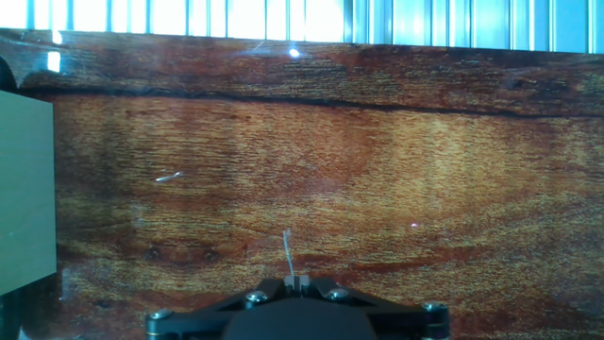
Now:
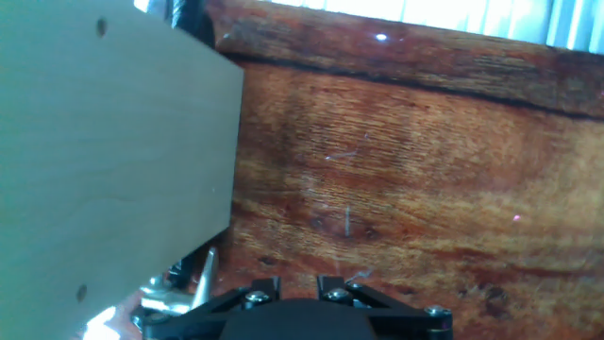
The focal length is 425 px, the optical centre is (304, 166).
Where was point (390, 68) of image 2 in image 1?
[204, 85]
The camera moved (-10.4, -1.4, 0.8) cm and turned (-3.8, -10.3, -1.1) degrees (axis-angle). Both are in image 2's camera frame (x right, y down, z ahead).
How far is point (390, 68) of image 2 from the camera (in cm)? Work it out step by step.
Match in image 1: (204, 85)
Lens distortion: small
Corrected for the turn = (204, 85) rotated by (3.8, 10.3, 1.1) degrees = (283, 57)
Shift in x = 283 - 390 = -107 px
Pixels from centre = 283 - 304 = -21 px
Depth = (focal length × move right - pixels from centre × move ahead) / shift = (425 × (-10.4) - (-21) × 0.8) / (-107) = (-4420 - (-16.8)) / (-107) = -4403.2 / (-107) = 41.2 cm
